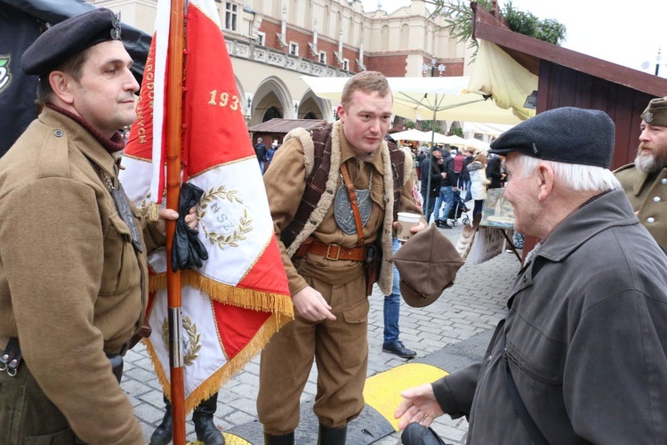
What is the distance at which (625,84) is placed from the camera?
5.42 metres

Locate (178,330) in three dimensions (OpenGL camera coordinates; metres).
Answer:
(-0.69, -0.48, -2.39)

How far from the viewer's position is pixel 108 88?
6.09 feet

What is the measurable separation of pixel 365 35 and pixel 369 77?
6079cm

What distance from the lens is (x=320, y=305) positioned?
2.61 metres

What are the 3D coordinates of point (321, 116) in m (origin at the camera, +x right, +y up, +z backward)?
(-1.01, 8.94, -45.06)

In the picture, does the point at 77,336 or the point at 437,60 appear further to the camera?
the point at 437,60

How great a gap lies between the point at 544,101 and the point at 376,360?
358 cm

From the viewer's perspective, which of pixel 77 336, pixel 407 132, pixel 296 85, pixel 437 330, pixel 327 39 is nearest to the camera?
pixel 77 336

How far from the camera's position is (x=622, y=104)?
234 inches

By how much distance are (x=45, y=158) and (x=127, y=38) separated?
2815mm

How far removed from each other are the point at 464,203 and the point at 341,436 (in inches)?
597

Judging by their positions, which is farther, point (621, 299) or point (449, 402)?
point (449, 402)

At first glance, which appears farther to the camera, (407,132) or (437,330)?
(407,132)

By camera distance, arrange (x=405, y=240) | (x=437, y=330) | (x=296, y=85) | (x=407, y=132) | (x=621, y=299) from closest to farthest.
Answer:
(x=621, y=299) < (x=405, y=240) < (x=437, y=330) < (x=407, y=132) < (x=296, y=85)

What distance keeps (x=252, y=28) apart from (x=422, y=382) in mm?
44865

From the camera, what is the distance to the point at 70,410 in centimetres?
160

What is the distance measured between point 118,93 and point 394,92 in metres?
7.88

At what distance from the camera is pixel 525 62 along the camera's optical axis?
6871mm

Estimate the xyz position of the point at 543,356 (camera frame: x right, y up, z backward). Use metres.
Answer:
(0.57, -0.36, -1.45)

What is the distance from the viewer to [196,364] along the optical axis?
247cm

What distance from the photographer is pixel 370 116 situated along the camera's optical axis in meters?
2.85

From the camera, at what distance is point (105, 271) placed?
1.79 metres
